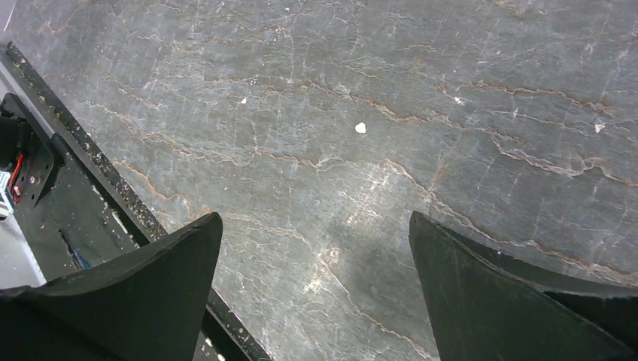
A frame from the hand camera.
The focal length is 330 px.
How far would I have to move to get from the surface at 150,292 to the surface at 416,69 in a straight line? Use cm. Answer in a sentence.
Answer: A string stretched from the surface at 150,292 to the surface at 416,69 would measure 16.7 centimetres.
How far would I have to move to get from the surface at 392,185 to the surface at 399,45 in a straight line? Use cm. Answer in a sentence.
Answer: A string stretched from the surface at 392,185 to the surface at 399,45 would measure 8.3 centimetres.
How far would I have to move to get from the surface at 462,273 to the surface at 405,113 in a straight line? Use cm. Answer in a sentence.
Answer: A string stretched from the surface at 462,273 to the surface at 405,113 would measure 11.0 centimetres.
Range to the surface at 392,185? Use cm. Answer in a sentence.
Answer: From where the picture was taken, the surface at 392,185 is about 18.0 centimetres away.
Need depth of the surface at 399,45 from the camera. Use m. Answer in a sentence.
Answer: The surface at 399,45 appears at a camera distance of 0.190 metres.
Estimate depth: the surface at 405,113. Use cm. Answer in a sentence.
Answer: Measured from the camera, the surface at 405,113 is 18.2 centimetres away.
